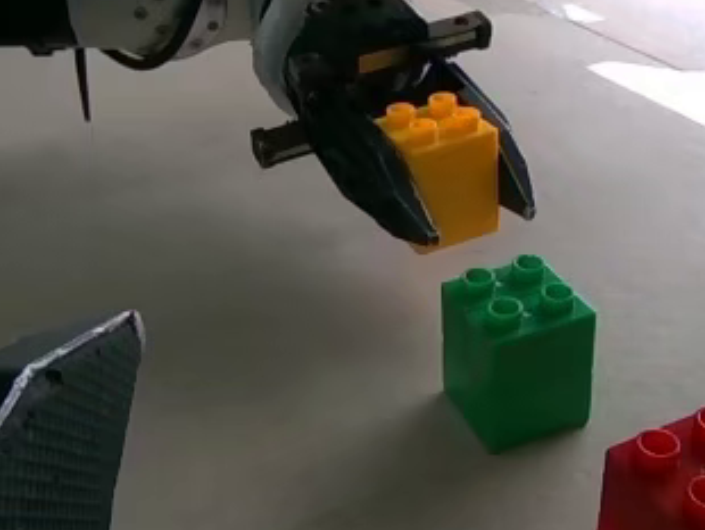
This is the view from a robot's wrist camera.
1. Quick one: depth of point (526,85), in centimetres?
approximately 45.6 cm
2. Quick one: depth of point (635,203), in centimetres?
approximately 34.7 cm
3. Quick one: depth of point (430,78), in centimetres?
approximately 32.2 cm
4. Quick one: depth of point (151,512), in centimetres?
approximately 23.1 cm
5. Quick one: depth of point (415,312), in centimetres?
approximately 29.7 cm
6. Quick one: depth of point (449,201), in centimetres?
approximately 28.4 cm
